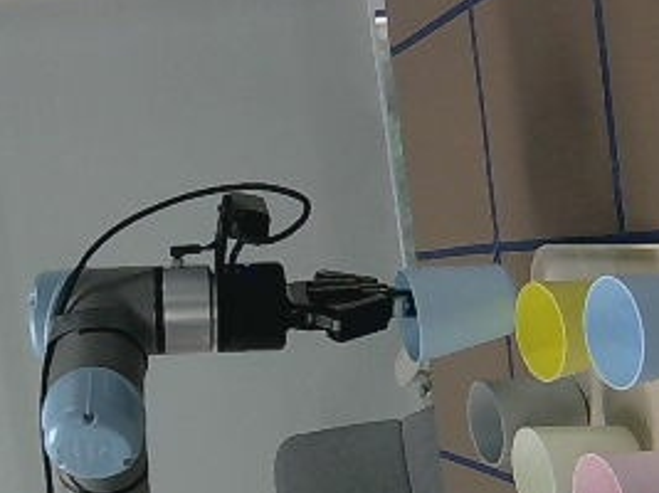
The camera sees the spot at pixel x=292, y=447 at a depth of 208.7 centimetres.
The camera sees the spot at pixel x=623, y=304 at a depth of 77.8 centimetres.
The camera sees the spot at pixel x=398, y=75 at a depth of 137.6 centimetres.
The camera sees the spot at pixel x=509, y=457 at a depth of 99.5 centimetres.
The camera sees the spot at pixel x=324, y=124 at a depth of 261.0 centimetres.
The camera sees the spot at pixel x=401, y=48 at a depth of 135.8 centimetres.
